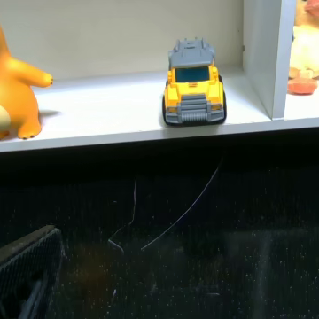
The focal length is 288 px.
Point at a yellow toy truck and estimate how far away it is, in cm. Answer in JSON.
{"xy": [194, 82], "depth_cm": 29.5}
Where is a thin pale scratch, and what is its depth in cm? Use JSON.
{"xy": [183, 214], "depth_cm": 33.2}
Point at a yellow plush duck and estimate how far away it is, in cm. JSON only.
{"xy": [313, 46], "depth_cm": 34.1}
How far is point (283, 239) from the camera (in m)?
0.29
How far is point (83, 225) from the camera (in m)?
0.33
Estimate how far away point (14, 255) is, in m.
0.08
